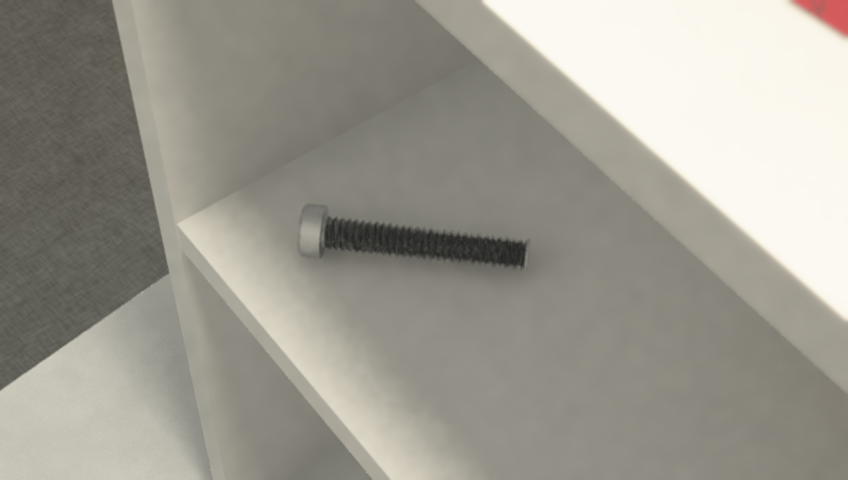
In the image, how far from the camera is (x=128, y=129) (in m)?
1.782

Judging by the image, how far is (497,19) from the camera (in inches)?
8.38

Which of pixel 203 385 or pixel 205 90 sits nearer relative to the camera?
pixel 205 90

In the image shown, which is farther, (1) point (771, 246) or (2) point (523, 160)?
(2) point (523, 160)

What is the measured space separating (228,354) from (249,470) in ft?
0.270

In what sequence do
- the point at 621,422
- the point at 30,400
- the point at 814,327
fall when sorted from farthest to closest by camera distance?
the point at 30,400
the point at 621,422
the point at 814,327

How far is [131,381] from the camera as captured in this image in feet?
2.029

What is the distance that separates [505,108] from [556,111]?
24.2cm

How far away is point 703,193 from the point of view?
19.1cm

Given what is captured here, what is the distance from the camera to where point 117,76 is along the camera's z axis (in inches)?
72.39

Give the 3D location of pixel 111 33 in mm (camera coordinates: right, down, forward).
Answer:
(-414, -274, 1887)

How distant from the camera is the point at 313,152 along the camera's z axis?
17.32 inches

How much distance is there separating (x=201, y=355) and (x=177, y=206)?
0.078 m

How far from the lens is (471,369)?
39.2 cm

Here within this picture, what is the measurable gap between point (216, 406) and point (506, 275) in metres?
0.143

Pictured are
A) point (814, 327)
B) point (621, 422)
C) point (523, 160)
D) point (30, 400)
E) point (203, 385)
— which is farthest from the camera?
point (30, 400)

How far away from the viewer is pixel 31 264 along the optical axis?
165.1 cm

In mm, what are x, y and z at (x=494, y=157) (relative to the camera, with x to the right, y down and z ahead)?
(22, -25, 440)

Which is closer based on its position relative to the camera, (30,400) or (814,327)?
(814,327)

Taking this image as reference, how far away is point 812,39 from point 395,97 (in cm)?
25.0

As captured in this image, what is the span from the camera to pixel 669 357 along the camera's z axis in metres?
0.395

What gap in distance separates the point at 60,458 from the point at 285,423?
0.112m

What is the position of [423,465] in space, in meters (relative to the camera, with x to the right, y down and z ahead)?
(0.000, 0.059, 0.373)
